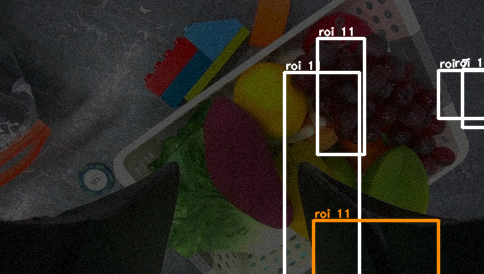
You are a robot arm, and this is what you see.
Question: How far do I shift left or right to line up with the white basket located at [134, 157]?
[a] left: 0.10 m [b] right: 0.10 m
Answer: [a] left: 0.10 m

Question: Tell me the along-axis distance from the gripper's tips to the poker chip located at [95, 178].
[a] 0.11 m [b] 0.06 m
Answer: [b] 0.06 m

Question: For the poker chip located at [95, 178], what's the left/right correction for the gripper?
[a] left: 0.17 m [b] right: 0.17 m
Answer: [a] left: 0.17 m

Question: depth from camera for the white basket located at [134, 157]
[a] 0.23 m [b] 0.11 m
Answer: [a] 0.23 m

